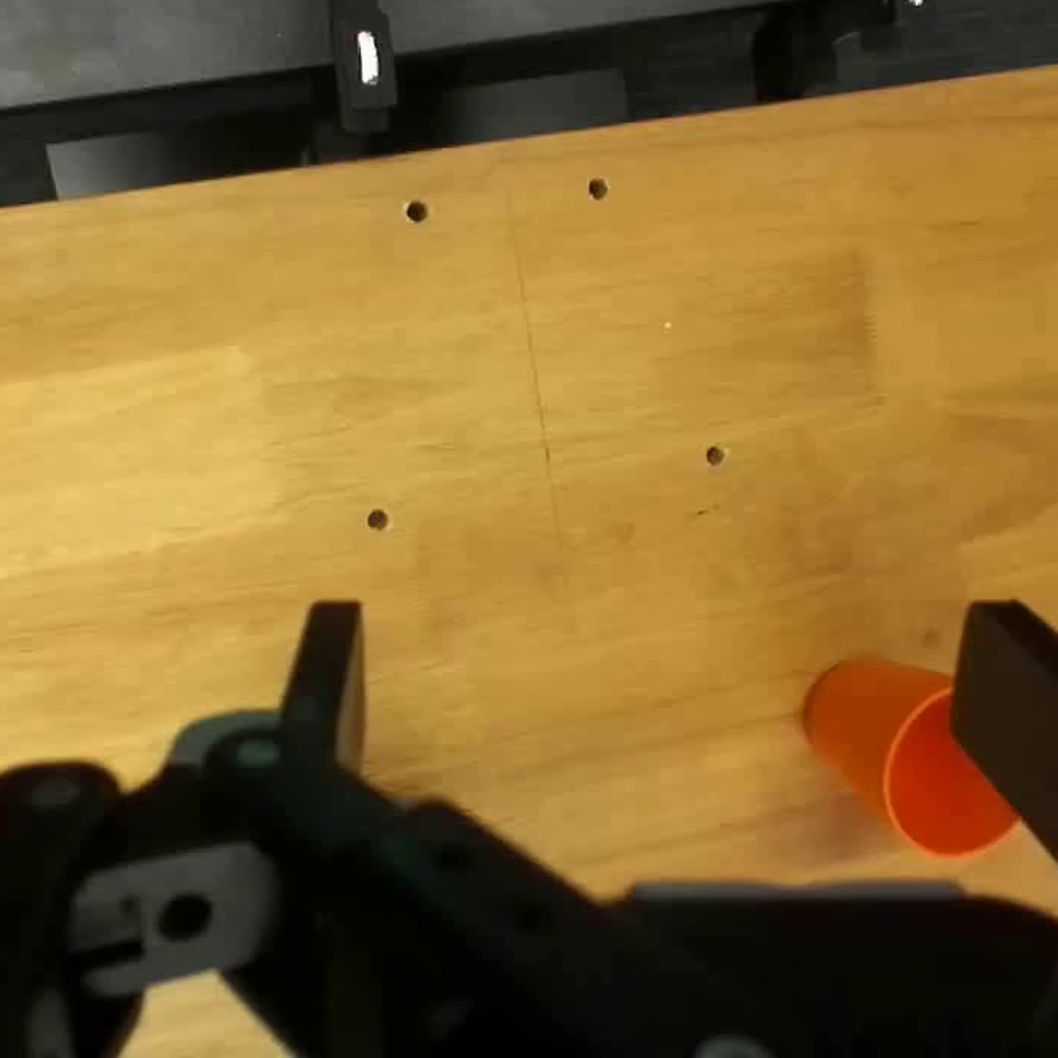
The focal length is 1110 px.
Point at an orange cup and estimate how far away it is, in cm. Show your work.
Location: (879, 701)
Endpoints: (855, 659), (951, 856)
Apparent size = √((951 − 855)² + (856 − 659)²) = 219 px
Actual size ≈ 9.4 cm
Depth = focal length × actual size ÷ apparent size = 1110 × 9.4 ÷ 219 = 47.6 cm
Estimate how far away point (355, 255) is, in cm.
46.7
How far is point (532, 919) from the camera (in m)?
0.084
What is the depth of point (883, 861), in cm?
55.1
